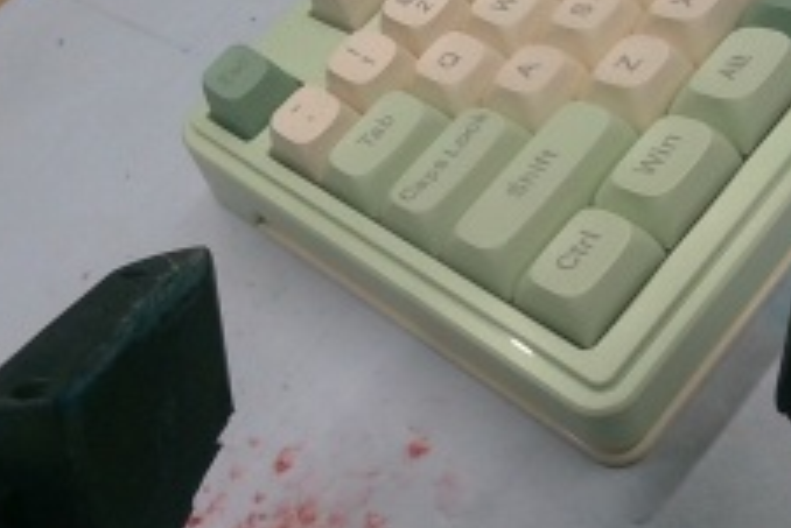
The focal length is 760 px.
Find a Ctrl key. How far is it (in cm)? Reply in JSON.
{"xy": [586, 277], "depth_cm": 12.7}
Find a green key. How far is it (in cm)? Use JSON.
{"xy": [246, 85], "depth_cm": 17.8}
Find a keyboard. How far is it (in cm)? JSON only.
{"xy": [551, 124], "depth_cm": 14.7}
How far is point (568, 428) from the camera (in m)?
0.138
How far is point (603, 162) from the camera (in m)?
0.142
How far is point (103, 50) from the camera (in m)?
0.295
